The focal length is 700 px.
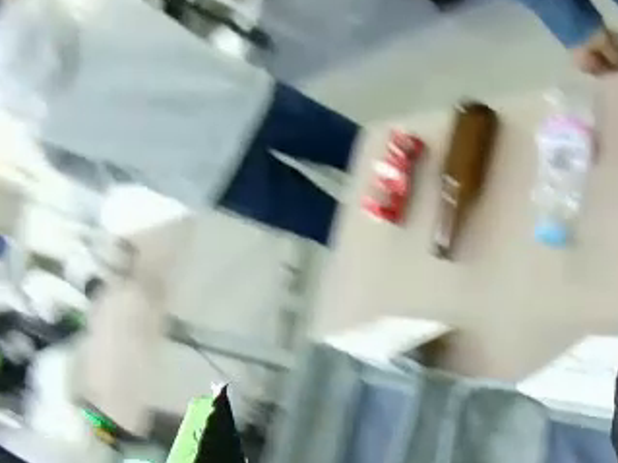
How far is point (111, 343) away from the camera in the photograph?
2.266 meters

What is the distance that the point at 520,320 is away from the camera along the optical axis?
70.3 centimetres

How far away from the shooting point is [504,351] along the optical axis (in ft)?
2.324

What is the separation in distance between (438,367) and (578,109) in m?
0.331

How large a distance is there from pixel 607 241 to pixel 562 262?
57 mm

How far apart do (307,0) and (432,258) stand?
3890 mm

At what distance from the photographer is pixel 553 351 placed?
2.132 ft

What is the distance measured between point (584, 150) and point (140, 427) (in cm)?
142.8

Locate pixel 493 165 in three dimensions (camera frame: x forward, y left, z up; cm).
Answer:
(82.3, -22.0, 8.0)

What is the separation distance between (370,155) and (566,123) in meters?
0.409

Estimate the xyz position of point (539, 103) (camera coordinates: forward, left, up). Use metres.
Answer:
(0.785, -0.268, 0.151)

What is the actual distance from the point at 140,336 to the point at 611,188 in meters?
1.586

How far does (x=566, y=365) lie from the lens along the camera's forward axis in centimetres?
54.3

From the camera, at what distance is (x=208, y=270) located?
7.901 feet

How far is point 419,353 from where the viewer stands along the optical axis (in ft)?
2.697

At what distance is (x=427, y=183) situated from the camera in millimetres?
925

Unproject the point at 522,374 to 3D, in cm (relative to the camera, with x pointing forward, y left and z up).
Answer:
(67.6, -21.2, -14.5)

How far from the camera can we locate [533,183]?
747mm
